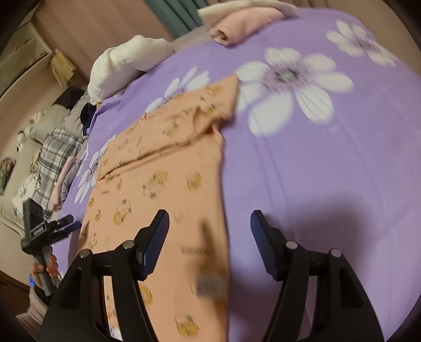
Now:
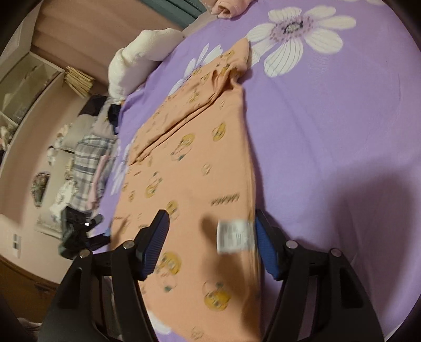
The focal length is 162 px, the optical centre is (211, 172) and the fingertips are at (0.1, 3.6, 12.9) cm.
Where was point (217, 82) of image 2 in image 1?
[199, 123]
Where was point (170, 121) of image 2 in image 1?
[145, 150]
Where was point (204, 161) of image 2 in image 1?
[177, 208]
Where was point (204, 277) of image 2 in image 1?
[176, 310]
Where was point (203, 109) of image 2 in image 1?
[180, 149]
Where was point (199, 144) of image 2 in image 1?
[173, 188]
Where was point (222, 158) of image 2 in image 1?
[195, 212]
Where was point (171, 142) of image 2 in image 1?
[144, 173]
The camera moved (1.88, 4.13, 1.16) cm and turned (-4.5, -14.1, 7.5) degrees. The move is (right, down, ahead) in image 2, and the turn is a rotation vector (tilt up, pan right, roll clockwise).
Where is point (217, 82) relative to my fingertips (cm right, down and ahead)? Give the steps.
Same point in image 1: (199, 123)
Lens distortion: too large to triangulate
Depth: about 21.9 cm
Right of the camera: about 1.0 cm
Down from the camera: about -13.7 cm
From the fingertips = (right, down, depth) - fingertips = (1.0, -13.7, 21.9) - (0.1, 3.6, 12.9) = (0.9, -17.3, 9.0) cm
Between the fingers? no
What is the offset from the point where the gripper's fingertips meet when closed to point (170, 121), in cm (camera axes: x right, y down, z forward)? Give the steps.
Same point in image 1: (145, 150)
Lens distortion: too large to triangulate
Depth: about 28.6 cm
Right of the camera: about -7.6 cm
Down from the camera: about -9.6 cm
From the fingertips = (right, down, depth) - fingertips = (-7.6, -9.6, 28.6) - (0.1, 3.6, 12.9) = (-7.7, -13.2, 15.7) cm
Between the fingers? no
